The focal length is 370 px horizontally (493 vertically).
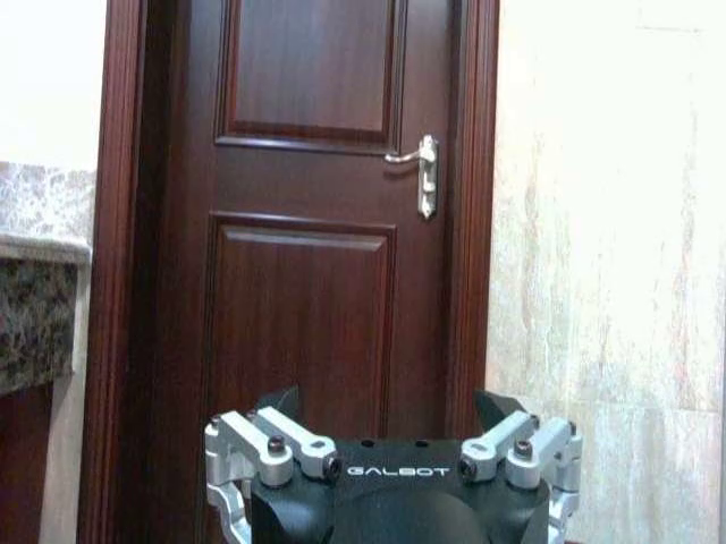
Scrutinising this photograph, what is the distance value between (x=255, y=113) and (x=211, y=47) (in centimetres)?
16.0

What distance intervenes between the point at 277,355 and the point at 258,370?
51 millimetres

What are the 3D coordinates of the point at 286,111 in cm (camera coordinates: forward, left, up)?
(86.5, 19.2, 29.3)

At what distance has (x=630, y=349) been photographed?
754mm

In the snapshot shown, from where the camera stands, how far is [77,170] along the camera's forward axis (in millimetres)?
756

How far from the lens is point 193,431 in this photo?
0.851 m

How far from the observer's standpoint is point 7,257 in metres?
0.592

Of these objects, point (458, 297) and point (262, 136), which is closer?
point (458, 297)

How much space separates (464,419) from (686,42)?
2.449 feet

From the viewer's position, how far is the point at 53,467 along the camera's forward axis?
77.0 cm

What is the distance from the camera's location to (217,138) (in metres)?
0.861

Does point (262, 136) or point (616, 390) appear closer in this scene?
point (616, 390)

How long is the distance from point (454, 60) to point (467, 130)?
0.165 metres

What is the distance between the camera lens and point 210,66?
0.866 metres

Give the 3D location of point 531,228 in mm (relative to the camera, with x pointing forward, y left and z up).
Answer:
(762, -336, 78)

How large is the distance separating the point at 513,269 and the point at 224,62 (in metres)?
0.742

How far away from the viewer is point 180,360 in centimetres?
85.0

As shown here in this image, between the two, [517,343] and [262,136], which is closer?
[517,343]

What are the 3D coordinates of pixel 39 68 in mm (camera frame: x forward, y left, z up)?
(780, 695, 333)

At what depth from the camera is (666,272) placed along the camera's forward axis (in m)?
0.759

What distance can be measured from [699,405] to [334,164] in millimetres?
852
